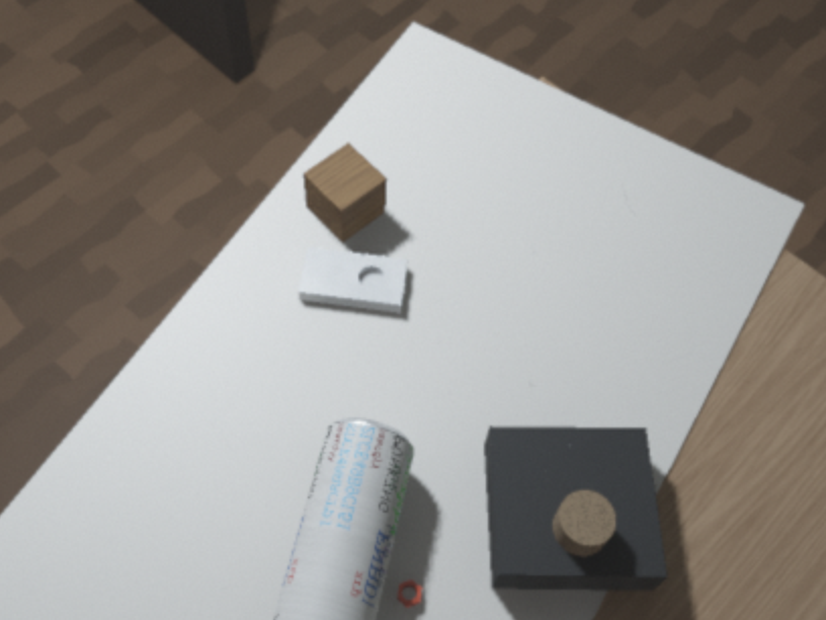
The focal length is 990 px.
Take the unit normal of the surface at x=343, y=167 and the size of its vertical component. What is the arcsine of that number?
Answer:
90 deg
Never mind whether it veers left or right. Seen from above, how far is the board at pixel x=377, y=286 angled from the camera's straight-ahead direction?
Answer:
88 deg
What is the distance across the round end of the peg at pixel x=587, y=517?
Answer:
3.0 cm
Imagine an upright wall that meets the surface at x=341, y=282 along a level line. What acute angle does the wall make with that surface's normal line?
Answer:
0 deg
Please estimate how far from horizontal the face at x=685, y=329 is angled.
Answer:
0 deg
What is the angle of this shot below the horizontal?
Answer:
62 deg
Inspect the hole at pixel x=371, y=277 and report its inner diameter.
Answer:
1.8 cm
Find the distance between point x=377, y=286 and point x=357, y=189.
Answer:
6.6 cm
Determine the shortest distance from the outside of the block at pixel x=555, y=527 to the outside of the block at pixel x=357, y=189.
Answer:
17.0 cm
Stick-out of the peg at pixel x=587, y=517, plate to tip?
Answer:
2.1 cm
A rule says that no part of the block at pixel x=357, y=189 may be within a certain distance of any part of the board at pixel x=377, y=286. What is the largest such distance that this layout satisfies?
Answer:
1.2 cm
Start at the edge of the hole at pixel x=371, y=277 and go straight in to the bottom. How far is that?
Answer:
0.5 cm
